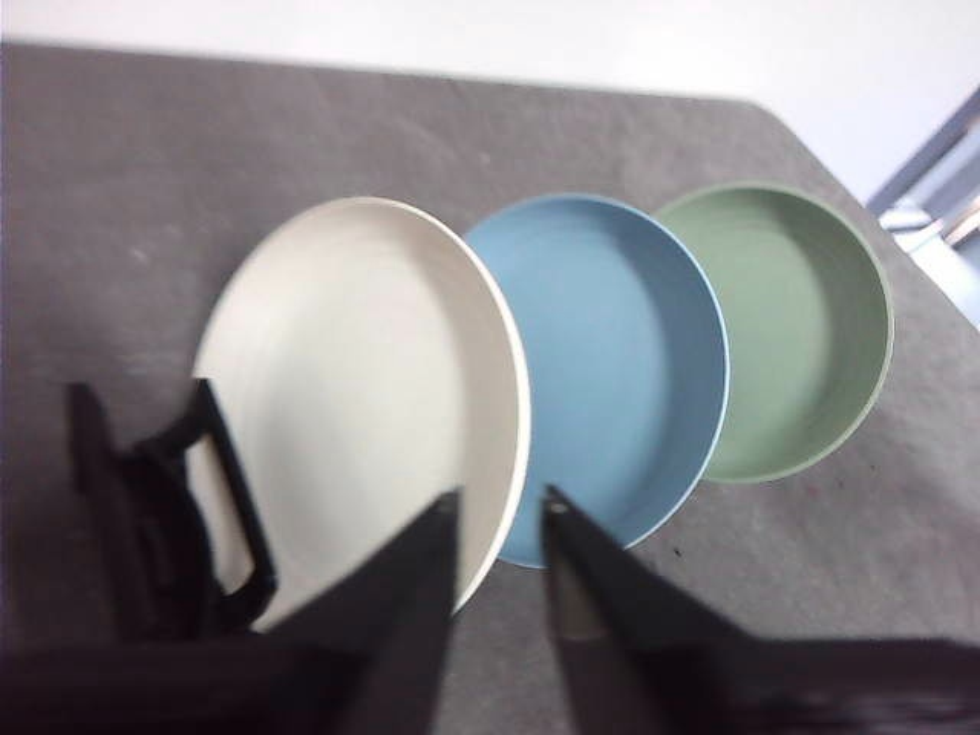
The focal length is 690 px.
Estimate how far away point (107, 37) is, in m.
0.561
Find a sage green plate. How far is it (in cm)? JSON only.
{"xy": [798, 282], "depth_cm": 47.2}
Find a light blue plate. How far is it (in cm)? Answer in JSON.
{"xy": [614, 307], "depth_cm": 38.9}
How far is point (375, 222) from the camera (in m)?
0.310
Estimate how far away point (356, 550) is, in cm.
30.4
